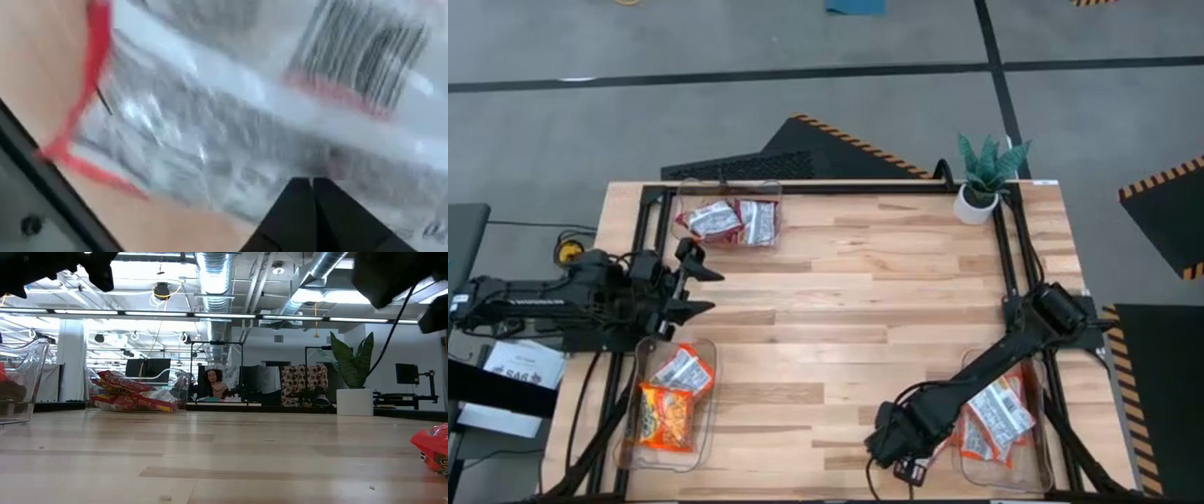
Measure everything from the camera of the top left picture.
The silver-white noodle packet at x=369, y=53 has a depth from the camera of 9.9cm.
In the depth comparison of the spot at pixel x=217, y=194 and the spot at pixel x=338, y=50, the closer one is the spot at pixel x=338, y=50.
Measured from the camera, the spot at pixel x=49, y=122 is 16.0cm away.
The camera is separated from the spot at pixel x=192, y=106 by 11.4cm.
Between the spot at pixel x=144, y=126 and the spot at pixel x=345, y=38, the nearer to the camera turns out to be the spot at pixel x=345, y=38.
The spot at pixel x=128, y=34 is at a depth of 10.7cm.
The direct distance between the spot at pixel x=192, y=106 and the silver-white noodle packet at x=369, y=53 works out to 4.6cm.
